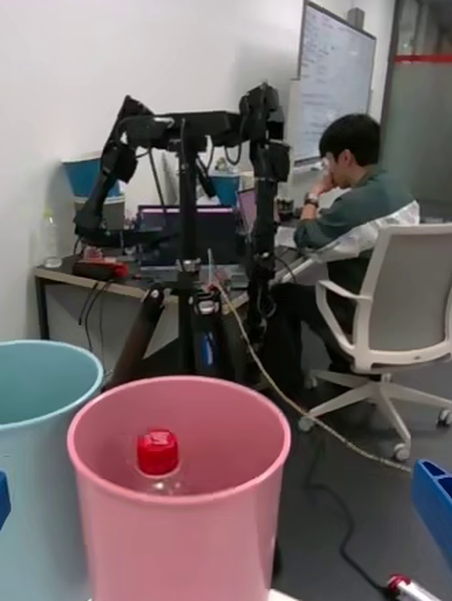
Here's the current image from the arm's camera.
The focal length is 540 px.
Looking through the camera, the pink bin seen at column 179, row 559 is about 34 centimeters away.
The depth of pixel column 109, row 260 is 202 centimeters.
Looking through the camera, pixel column 103, row 13 is about 209 centimeters away.
By my estimate, pixel column 47, row 158 is 194 centimeters from the camera.
Along the viewing axis, pixel column 180, row 40 lies beyond pixel column 107, row 260 by 57 centimeters.
Of pixel column 318, row 36 and pixel column 239, row 251, the more remote from the camera is pixel column 318, row 36.
From pixel column 103, row 13 to the pink bin seen at column 179, row 559 it is 220 centimeters.
